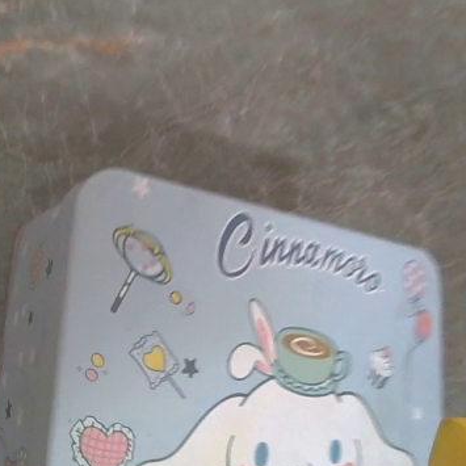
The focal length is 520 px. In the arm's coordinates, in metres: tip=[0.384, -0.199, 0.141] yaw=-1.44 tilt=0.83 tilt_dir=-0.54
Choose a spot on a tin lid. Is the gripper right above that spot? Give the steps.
Tin lid: pixel (239, 394)
Going straight down, the gripper lands at: (66, 411)
Error right in the picture ≈ 0.058 m
Error up in the picture ≈ 0.000 m
Picture right, in the arm's axes = (cos(yaw), sin(yaw)) = (cos(-1.44), sin(-1.44)) = (0.130, -0.991)
Picture up, in the arm's axes = (-sin(yaw), cos(yaw)) = (0.991, 0.130)
Move = error right × picture right + error up × picture up = 0.058 × (0.130, -0.991) + 0.000 × (0.991, 0.130) = (0.008, -0.057) m
Target = tip + move = (0.384, -0.199) + (0.008, -0.057) = (0.392, -0.256) m
Length of the move = √(0.008² + (-0.057)²) = 0.058 m
Lined up (within 0.02 m)? 0.058 ≥ 0.02, so no
